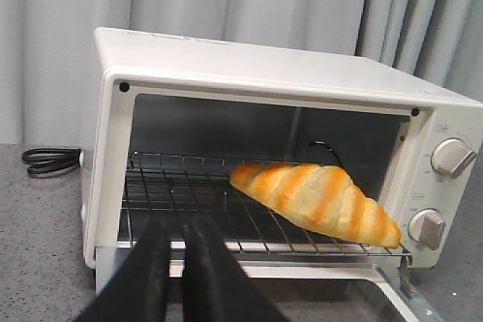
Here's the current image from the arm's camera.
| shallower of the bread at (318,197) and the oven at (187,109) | The bread. |
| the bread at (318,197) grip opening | 6.2 cm. |
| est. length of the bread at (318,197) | 14.4 cm. |
